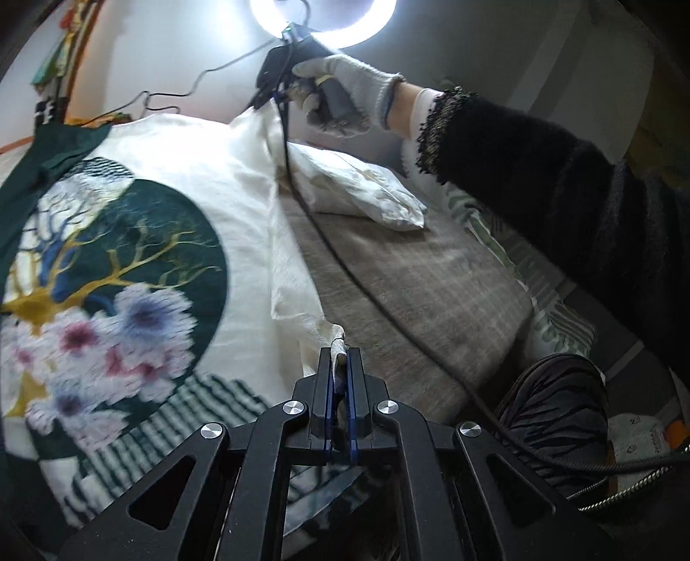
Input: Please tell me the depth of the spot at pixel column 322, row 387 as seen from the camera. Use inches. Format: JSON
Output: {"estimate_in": 3.4}
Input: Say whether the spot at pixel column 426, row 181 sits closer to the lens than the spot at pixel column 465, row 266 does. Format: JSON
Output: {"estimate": false}
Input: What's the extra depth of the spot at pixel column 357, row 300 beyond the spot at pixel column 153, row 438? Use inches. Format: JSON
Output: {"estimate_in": 5.0}
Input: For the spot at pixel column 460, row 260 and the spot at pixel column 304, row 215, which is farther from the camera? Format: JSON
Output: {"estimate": "spot at pixel column 460, row 260"}
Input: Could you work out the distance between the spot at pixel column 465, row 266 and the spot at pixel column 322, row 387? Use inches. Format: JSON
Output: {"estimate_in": 13.8}
